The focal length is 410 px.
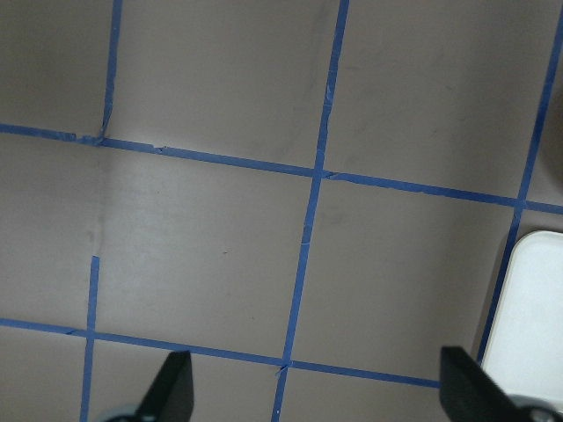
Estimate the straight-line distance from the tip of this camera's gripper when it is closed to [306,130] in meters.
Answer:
0.336

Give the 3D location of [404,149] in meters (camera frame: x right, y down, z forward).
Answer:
(0.137, -0.069, 0.463)

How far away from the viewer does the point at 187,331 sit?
50.6cm

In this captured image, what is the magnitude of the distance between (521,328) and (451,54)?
1.100 feet

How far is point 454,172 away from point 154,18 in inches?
14.71

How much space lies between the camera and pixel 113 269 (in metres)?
0.493

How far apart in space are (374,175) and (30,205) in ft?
1.324

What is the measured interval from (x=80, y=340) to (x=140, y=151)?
25.1 centimetres

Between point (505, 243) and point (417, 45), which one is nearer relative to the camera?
point (417, 45)

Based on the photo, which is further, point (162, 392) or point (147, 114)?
point (147, 114)

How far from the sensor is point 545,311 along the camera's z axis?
49.3 cm

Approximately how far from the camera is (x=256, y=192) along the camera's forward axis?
18.67 inches

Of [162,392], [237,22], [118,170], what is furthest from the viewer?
[118,170]

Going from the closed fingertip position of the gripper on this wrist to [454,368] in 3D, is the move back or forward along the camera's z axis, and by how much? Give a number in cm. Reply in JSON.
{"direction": "back", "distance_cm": 2.8}

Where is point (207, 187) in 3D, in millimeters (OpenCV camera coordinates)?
(-88, -27, 473)

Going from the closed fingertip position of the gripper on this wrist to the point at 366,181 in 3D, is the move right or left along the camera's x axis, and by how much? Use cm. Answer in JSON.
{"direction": "right", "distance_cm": 8.4}

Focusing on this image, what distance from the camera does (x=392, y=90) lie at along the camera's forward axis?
17.78 inches

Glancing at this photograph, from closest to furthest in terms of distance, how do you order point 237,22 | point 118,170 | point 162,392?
point 162,392
point 237,22
point 118,170

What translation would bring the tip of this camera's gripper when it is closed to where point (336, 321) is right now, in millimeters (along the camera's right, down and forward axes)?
(53, 77, 341)

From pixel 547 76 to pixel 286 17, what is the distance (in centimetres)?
29.4

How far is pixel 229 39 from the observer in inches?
17.49

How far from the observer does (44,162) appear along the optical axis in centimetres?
47.1

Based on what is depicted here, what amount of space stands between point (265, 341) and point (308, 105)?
0.289 m

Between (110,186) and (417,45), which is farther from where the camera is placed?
(110,186)

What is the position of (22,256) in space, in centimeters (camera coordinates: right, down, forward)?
(-31.5, 5.5, 49.2)

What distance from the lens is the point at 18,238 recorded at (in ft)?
1.601

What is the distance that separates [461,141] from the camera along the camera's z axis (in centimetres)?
46.0
